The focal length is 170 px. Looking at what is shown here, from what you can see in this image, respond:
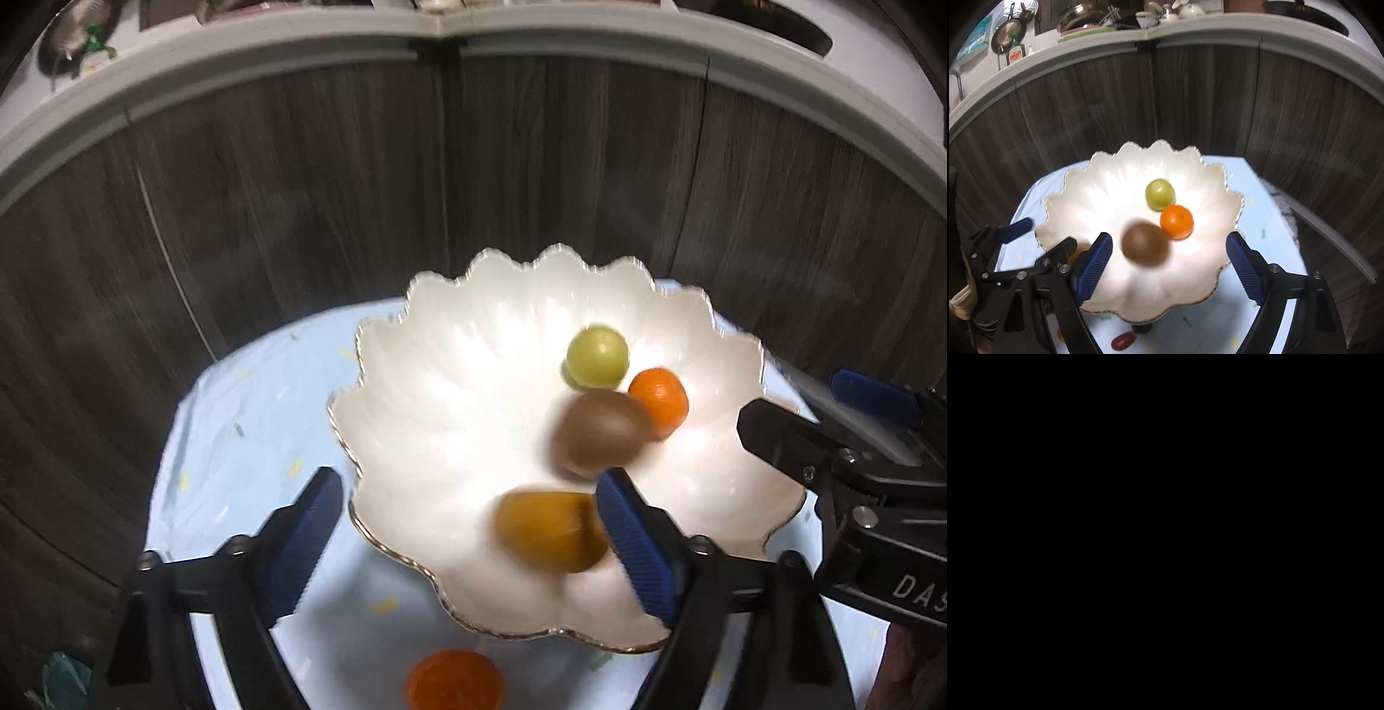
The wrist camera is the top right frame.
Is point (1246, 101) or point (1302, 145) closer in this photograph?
point (1302, 145)

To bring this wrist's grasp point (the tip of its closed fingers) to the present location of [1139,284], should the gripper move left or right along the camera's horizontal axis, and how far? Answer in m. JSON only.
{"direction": "left", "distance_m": 0.038}

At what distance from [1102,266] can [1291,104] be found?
0.376 m

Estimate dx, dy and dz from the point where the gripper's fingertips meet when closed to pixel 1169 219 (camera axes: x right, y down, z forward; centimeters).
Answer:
(-0.2, 0.5, 9.2)

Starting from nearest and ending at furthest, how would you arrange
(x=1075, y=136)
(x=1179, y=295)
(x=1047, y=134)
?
(x=1179, y=295) < (x=1047, y=134) < (x=1075, y=136)

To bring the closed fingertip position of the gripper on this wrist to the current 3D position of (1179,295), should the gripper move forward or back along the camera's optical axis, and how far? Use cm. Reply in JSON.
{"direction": "forward", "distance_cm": 1.9}

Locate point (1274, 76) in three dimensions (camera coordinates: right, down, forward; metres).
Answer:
(0.205, -0.218, 0.226)

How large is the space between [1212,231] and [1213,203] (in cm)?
4.2

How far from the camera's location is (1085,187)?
10.81 inches

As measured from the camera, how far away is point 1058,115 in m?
0.380

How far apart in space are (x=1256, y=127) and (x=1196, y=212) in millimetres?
243

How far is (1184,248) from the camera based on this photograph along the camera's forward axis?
0.222m

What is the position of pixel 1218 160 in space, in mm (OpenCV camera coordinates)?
(112, -66, 374)

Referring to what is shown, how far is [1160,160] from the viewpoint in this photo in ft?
0.993

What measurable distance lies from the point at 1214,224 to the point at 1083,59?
530 mm

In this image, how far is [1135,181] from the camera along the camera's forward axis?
310mm

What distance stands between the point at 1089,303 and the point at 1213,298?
14.6 cm

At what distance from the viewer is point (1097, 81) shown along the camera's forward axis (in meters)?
0.399

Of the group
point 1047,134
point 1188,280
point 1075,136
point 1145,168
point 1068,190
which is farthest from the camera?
point 1075,136

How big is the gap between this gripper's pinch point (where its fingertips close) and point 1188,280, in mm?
87

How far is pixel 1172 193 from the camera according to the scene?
0.252 metres

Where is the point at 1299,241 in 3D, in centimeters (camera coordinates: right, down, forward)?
(36.7, 15.0, 34.9)

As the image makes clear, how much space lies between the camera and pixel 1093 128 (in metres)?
0.482

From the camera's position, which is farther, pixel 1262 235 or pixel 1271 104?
pixel 1271 104

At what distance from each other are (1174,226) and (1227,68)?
0.355 meters

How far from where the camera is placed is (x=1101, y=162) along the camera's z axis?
0.292m

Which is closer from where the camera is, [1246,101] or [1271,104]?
[1271,104]
